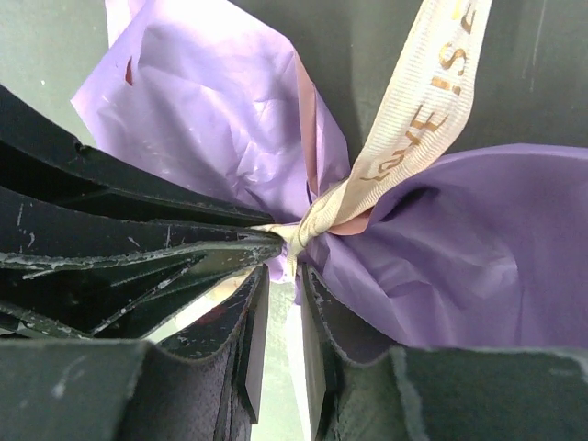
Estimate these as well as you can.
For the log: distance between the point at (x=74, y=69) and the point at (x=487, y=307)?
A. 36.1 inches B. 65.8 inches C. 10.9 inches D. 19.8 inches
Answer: C
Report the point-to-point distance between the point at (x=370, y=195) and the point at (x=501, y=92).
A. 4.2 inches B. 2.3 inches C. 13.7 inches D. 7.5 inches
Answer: B
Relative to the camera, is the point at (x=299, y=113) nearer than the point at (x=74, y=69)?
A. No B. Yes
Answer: B
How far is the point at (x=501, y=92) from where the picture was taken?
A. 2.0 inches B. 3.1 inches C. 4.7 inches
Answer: C
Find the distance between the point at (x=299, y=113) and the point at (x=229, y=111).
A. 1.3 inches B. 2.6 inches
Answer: A
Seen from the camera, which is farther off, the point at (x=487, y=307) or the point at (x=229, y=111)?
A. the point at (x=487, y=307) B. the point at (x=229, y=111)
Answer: B
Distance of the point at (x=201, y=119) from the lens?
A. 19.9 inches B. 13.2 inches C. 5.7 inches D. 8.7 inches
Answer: C
